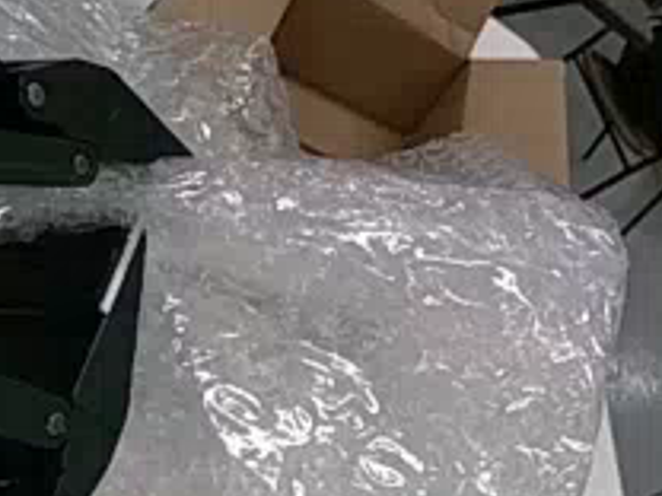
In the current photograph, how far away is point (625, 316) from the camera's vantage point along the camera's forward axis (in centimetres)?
237.9

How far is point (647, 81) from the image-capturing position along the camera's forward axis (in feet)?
6.622

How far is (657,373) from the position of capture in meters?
2.301

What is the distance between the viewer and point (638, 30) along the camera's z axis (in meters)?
1.493

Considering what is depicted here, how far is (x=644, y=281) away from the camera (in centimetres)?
255.9

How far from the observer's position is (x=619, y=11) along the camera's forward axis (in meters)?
1.460

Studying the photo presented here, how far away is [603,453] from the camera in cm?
56.6
